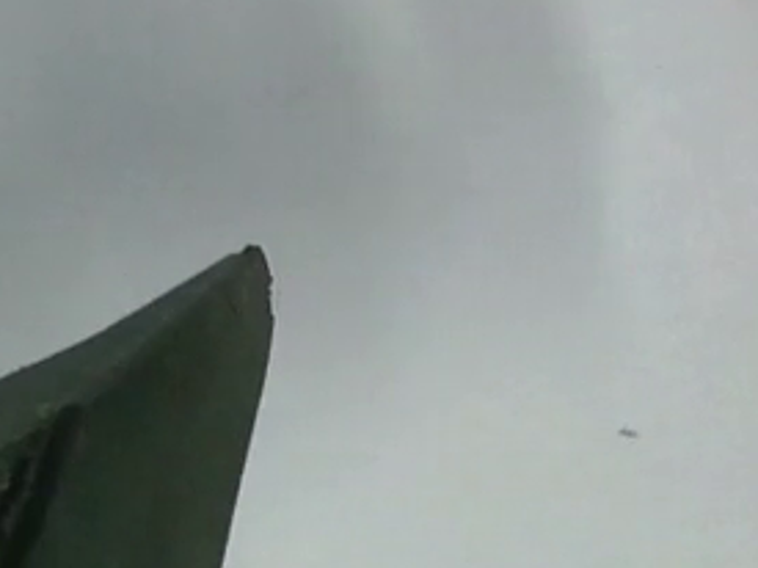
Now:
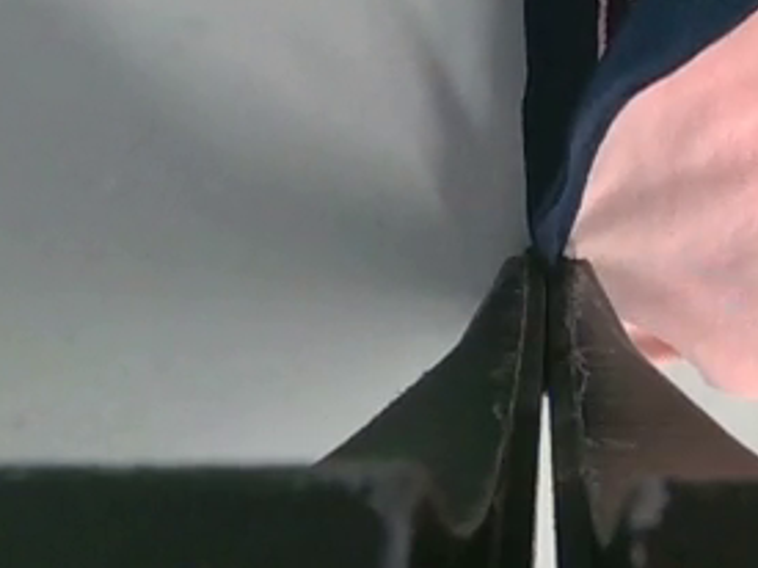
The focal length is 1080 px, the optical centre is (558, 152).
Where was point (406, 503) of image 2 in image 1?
on the gripper
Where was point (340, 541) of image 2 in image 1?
on the gripper
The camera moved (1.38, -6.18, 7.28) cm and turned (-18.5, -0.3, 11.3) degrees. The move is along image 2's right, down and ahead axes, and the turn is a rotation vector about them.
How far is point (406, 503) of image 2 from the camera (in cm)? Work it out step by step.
Same point in image 1: it moves with the camera, so can't triangulate
Depth ≈ 3.8 cm
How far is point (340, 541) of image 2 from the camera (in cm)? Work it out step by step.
Same point in image 1: it moves with the camera, so can't triangulate
Depth ≈ 3.4 cm
